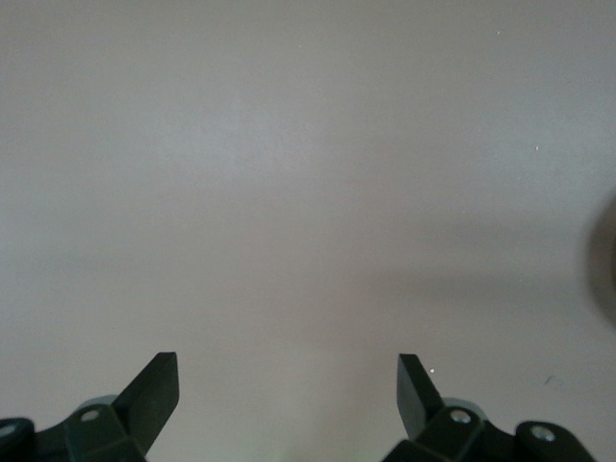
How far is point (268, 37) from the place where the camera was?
1.915ft

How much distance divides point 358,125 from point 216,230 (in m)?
0.293

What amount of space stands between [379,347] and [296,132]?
0.386 m

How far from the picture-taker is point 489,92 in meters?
0.560

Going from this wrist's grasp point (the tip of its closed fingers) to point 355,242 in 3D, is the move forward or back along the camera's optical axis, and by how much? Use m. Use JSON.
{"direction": "forward", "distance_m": 0.450}

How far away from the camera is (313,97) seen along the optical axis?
23.19 inches

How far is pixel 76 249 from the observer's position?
67.3cm

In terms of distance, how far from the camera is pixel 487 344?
0.616 m

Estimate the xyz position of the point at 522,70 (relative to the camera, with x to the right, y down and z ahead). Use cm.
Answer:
(31.5, -24.5, 55.1)

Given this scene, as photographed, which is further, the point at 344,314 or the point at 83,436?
the point at 344,314

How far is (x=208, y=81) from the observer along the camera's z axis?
604 millimetres

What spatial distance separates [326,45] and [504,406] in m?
0.662

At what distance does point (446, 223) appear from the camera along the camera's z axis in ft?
1.950

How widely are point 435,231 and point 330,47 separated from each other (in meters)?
0.332

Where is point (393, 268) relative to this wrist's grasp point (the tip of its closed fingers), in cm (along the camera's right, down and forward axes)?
(14.5, -0.8, 45.0)

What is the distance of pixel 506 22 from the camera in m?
0.544

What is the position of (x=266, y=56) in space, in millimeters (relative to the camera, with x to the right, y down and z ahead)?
(-71, -283, 588)

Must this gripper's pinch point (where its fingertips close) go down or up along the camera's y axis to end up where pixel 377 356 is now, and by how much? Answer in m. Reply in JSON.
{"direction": "down", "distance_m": 0.146}

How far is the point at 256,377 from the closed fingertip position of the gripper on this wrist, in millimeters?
549

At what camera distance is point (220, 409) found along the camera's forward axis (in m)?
0.688

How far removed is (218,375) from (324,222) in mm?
342

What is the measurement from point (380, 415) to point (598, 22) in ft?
2.283

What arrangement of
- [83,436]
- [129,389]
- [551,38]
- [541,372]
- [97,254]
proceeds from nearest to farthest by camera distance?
[83,436] → [129,389] → [551,38] → [541,372] → [97,254]

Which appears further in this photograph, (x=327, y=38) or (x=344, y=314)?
(x=344, y=314)

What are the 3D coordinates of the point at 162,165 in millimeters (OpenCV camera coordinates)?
(-253, -119, 633)

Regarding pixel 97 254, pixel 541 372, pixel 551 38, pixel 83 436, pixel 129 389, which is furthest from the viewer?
pixel 97 254

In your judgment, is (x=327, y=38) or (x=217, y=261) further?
(x=217, y=261)
